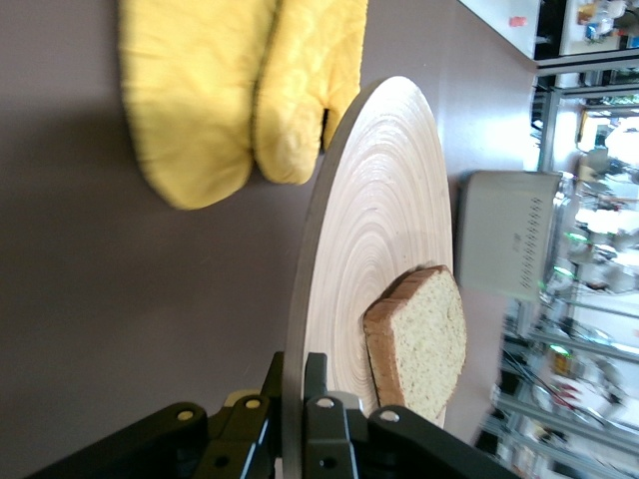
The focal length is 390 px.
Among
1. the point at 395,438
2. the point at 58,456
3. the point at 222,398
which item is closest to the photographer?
the point at 395,438

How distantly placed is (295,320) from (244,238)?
20.9 cm

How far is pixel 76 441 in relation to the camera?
24.3 centimetres

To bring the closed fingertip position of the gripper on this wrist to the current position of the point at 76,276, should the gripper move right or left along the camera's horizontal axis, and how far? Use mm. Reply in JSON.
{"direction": "left", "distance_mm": 137}

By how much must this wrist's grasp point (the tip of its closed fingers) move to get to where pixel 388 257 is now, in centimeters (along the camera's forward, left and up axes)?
(10.8, -5.7, 5.2)

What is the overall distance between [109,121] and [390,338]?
0.22 metres

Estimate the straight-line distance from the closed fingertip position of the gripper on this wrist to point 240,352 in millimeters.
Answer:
198

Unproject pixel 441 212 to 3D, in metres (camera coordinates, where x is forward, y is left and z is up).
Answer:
(0.332, -0.102, 0.027)

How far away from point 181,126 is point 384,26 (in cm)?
33.3

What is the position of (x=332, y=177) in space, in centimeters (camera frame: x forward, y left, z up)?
(15.3, -0.4, 2.6)

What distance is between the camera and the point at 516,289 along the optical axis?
28.73 inches

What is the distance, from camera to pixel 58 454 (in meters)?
0.24

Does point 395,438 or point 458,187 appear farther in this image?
point 458,187

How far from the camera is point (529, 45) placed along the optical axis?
110.8cm

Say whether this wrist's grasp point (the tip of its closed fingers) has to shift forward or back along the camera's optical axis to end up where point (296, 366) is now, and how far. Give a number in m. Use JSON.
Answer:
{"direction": "back", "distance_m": 0.035}

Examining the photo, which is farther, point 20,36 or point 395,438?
point 20,36

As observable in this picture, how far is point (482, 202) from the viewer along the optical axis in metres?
0.74

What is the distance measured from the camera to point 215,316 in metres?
0.32

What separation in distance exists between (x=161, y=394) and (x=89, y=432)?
50 millimetres

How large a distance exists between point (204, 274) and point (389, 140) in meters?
0.17

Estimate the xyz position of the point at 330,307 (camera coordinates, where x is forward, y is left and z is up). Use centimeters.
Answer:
(20.9, -0.4, -3.4)

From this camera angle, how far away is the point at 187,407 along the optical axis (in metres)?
0.12

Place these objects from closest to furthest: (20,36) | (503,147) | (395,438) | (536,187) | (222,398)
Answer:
(395,438) → (20,36) → (222,398) → (536,187) → (503,147)

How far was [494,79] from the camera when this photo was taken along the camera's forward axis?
873 millimetres

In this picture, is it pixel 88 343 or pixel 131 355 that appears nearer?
pixel 88 343

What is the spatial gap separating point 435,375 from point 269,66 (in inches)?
10.71

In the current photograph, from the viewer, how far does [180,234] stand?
0.928 ft
